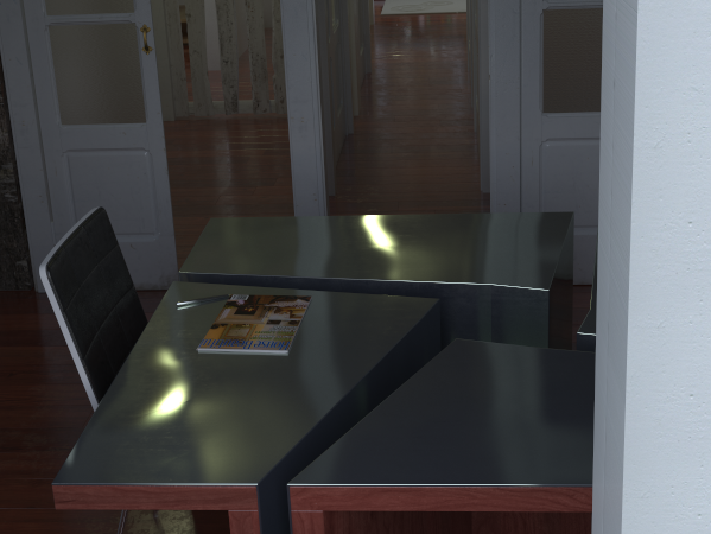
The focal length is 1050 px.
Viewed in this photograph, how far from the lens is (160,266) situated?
4.48 metres

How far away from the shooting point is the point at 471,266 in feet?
9.60

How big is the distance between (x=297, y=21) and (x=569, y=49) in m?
1.06

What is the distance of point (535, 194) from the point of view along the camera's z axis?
422cm

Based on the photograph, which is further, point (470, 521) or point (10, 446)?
point (10, 446)

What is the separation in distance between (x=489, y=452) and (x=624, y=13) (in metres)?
1.25

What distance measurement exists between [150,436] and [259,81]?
5.10 metres

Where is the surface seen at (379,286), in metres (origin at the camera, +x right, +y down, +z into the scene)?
(0.06, 0.05, 2.88)

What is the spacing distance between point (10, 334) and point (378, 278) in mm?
1951

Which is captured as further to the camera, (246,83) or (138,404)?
(246,83)

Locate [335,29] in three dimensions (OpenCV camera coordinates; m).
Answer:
(-0.12, -1.40, 6.09)

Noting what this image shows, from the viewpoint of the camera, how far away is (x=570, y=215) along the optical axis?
325 cm

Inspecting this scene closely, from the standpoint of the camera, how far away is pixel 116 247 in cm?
278

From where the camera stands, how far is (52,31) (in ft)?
13.5

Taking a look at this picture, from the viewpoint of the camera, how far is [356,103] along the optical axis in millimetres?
7019

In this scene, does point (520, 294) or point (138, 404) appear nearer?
point (138, 404)

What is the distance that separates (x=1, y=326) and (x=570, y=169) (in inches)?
92.8

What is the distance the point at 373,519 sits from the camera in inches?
87.3

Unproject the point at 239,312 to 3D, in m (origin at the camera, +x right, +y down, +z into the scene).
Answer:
(-0.30, 0.11, 2.71)

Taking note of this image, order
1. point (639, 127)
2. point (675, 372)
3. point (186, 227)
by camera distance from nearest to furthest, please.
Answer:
point (639, 127) < point (675, 372) < point (186, 227)

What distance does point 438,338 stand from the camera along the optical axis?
9.09 ft

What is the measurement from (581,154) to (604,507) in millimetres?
3047

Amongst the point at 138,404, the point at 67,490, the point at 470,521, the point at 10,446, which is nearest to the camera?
the point at 67,490
